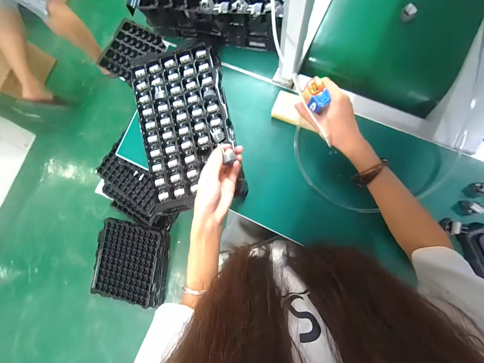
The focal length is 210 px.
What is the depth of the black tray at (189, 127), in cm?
46.3
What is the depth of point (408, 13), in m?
0.43
